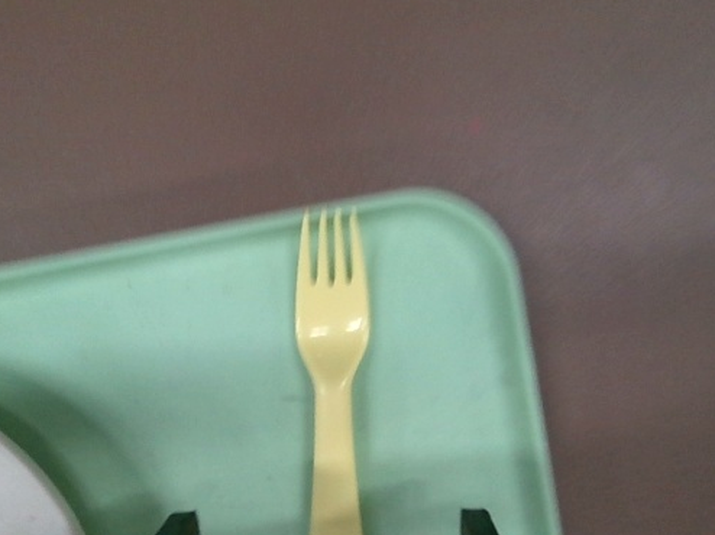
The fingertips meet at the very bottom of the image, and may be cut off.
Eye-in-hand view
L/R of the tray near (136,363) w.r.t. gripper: left
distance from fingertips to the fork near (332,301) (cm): 7.4
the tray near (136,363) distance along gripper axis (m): 0.040
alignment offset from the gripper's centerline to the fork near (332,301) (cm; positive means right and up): (-0.1, 6.4)
